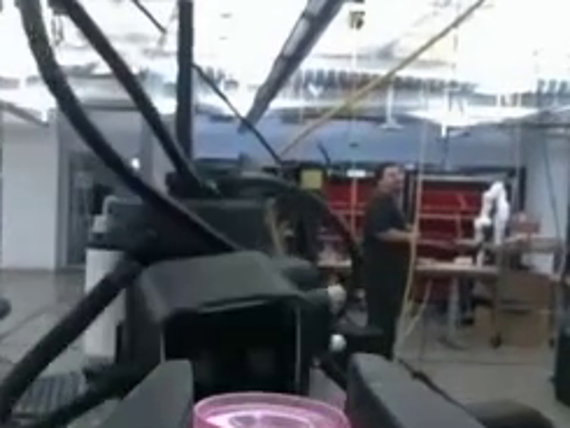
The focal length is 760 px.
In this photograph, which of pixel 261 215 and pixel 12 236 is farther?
pixel 12 236

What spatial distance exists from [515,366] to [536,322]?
0.304 m

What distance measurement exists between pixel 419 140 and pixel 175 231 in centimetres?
470.1

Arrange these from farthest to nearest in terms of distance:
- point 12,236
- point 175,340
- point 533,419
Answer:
1. point 12,236
2. point 533,419
3. point 175,340

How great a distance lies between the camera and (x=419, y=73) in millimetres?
4861

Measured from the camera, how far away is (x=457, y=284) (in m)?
4.908

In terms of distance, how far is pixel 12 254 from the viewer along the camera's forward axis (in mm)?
4365

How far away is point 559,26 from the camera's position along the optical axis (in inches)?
190.50

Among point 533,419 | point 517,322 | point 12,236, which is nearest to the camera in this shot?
point 533,419

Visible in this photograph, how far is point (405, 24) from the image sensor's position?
15.634ft

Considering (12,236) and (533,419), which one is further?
(12,236)

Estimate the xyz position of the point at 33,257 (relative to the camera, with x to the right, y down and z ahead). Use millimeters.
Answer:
(-1506, 256, 4388)

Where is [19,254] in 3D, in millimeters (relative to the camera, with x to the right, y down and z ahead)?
(-1587, 241, 4372)

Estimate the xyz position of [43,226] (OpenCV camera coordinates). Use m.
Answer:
(-1.452, 0.075, 4.408)

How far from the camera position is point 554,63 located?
499.6cm

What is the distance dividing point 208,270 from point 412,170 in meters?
4.679

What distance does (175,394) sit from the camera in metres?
0.092

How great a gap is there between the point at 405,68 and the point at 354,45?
344 millimetres

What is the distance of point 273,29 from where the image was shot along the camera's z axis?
4576 mm

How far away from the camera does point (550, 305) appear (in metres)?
4.862

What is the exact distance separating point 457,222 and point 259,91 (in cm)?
147.2

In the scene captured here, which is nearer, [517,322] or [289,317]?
[289,317]

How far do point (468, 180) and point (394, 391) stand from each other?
4927mm
